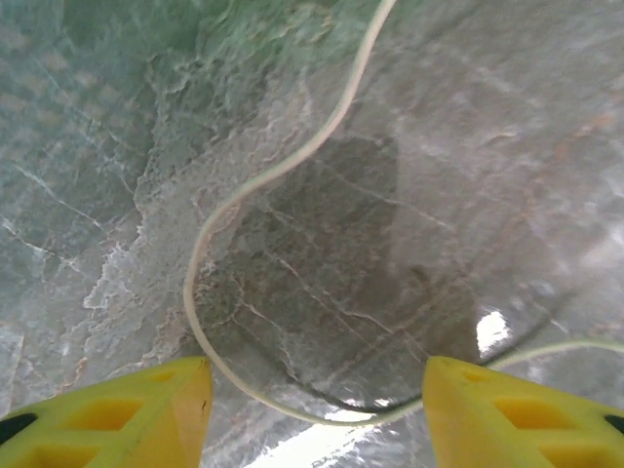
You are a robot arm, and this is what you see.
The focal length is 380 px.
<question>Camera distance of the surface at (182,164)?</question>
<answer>9.5 centimeters</answer>
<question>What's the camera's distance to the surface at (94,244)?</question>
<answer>9.9 centimeters</answer>
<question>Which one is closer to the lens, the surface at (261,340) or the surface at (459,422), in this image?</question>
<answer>the surface at (459,422)</answer>
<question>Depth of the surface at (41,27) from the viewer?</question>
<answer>9.2 centimeters</answer>
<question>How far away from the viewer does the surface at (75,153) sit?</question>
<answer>9.6 centimeters</answer>
